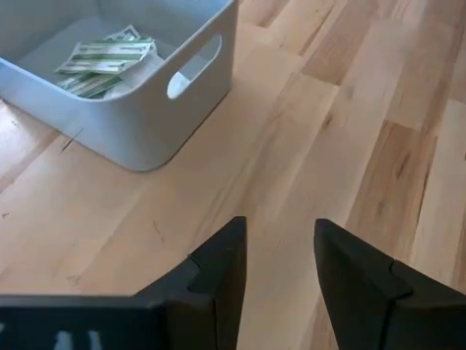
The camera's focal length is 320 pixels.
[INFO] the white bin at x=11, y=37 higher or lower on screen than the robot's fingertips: Higher
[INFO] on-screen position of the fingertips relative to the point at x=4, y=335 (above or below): Above
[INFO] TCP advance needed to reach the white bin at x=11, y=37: 7.7 inches
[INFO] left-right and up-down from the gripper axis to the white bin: Left: 8.7 inches, up: 3.1 inches
